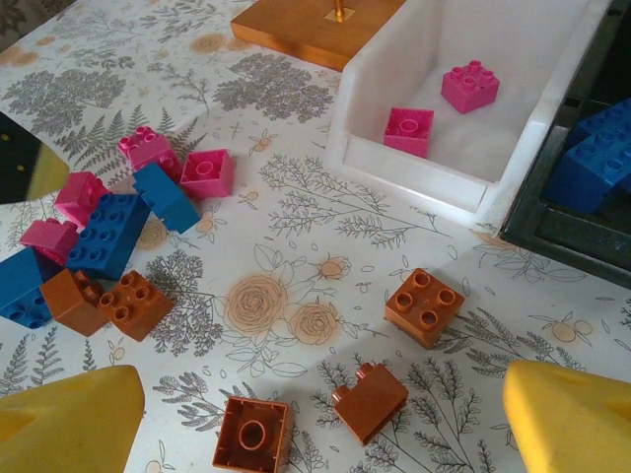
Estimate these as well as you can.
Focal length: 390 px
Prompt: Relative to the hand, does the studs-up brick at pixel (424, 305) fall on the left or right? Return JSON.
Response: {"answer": "right"}

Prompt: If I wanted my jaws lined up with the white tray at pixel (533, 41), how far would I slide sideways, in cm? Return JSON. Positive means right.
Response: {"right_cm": 16.4}

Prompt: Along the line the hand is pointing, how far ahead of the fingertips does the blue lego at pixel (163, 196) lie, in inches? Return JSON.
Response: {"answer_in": 7.3}

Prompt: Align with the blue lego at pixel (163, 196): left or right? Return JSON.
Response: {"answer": "left"}

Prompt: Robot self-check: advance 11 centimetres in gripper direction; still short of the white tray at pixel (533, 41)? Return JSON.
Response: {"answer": true}

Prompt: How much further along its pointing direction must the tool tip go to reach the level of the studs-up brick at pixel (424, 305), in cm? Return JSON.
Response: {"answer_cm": 10.5}

